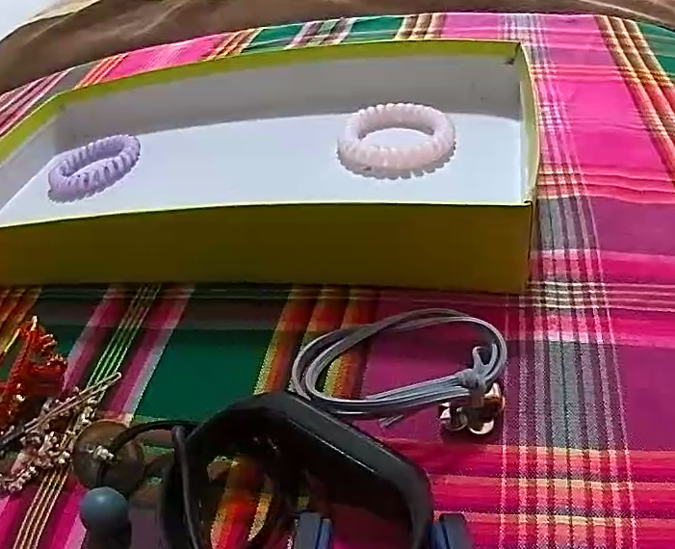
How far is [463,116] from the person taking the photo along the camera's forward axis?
0.28 meters

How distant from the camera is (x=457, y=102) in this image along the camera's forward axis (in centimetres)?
28.5

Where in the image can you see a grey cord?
(400,365)

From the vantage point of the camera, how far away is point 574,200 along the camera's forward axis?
0.698 feet

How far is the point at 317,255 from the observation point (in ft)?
0.61

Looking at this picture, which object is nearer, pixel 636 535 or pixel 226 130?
pixel 636 535

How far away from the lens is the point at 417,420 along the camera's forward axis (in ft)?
0.49

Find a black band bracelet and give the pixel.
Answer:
(342, 442)

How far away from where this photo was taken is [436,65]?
282 mm

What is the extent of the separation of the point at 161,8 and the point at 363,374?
0.85 m

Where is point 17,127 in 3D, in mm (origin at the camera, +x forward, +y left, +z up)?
(312, 190, 95)

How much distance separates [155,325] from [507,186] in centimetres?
14.1

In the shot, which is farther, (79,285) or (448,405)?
(79,285)

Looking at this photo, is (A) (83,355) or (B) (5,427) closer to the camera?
(B) (5,427)

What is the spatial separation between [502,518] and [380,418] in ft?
0.12

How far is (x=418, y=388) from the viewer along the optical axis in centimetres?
14.2

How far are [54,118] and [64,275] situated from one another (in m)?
0.17

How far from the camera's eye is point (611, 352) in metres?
0.16

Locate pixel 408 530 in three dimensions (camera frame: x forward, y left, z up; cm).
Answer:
(12.6, -1.6, -5.8)
